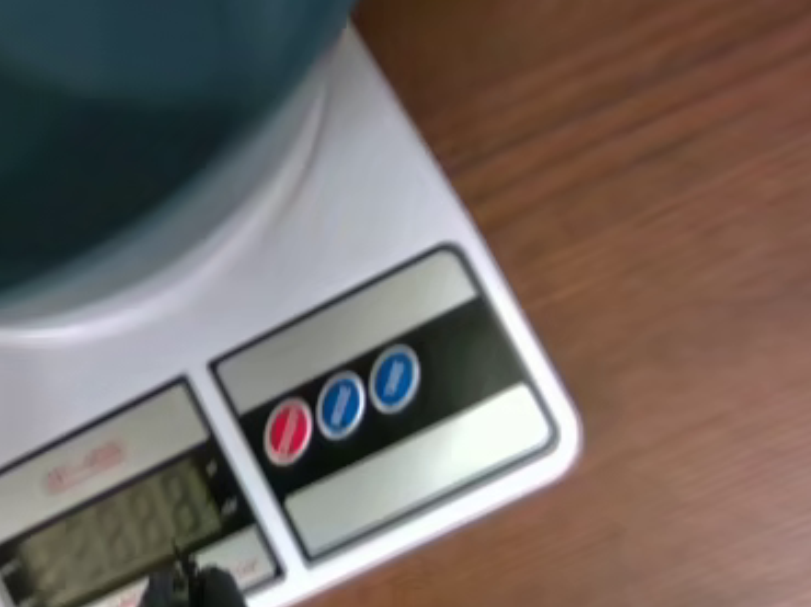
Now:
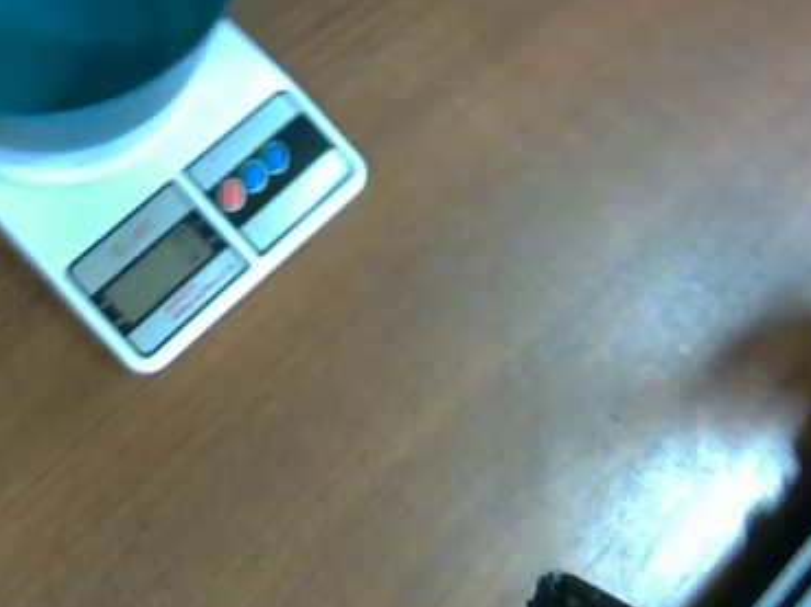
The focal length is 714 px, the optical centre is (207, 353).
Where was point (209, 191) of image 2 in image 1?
[247, 414]
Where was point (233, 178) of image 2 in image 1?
[299, 399]
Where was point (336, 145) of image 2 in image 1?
[531, 379]
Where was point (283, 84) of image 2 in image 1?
[457, 231]
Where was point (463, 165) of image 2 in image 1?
out of view
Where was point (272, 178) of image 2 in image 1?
[375, 418]
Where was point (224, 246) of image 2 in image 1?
[247, 525]
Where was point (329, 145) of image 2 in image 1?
[517, 376]
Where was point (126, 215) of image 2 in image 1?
[86, 421]
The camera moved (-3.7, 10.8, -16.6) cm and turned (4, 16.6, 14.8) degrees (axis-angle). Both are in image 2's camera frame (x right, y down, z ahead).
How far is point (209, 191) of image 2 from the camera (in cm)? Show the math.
Same point in image 1: (247, 414)
Lens distortion: small
With the camera's turn undone = (247, 414) rotated by (-4, -16.6, -14.8) degrees = (60, 481)
Shift in y = 481 - 191 = 290 px
Pixels from centre = 481 - 353 = 128 px
Depth = (focal length * move down - pixels from centre * move ahead) / shift = (714 * 10.8 - 128 * (-16.6)) / 290 = (7711.2 - (-2124.8)) / 290 = 9836 / 290 = 33.9 cm
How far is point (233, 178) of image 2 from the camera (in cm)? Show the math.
Same point in image 1: (299, 399)
Lens distortion: small
With the camera's turn undone = (299, 399) rotated by (-4, -16.6, -14.8) degrees = (108, 451)
Shift in y = 451 - 178 = 273 px
Pixels from centre = 451 - 353 = 98 px
Depth = (focal length * move down - pixels from centre * move ahead) / shift = (714 * 10.8 - 98 * (-16.6)) / 273 = (7711.2 - (-1626.8)) / 273 = 9338 / 273 = 34.2 cm
